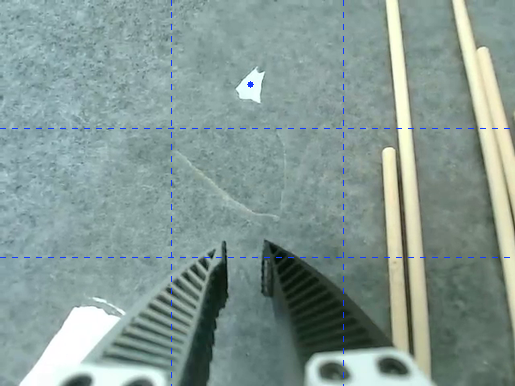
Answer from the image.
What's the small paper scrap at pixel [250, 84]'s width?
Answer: About 11 millimetres
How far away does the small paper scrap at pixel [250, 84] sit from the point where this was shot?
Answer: About 179 millimetres
